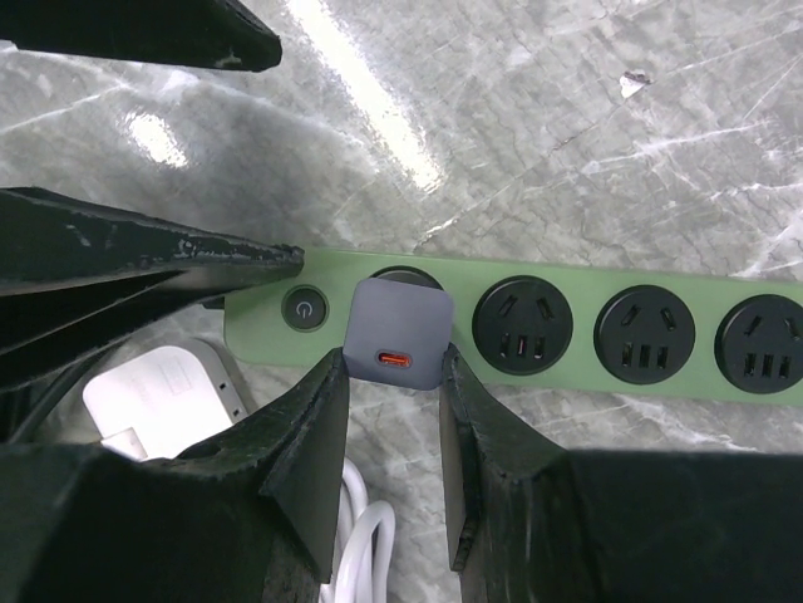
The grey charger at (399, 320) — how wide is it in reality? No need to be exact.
around 1 inch
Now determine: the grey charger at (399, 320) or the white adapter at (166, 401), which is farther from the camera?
the white adapter
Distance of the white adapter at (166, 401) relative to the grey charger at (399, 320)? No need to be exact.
around 5 inches
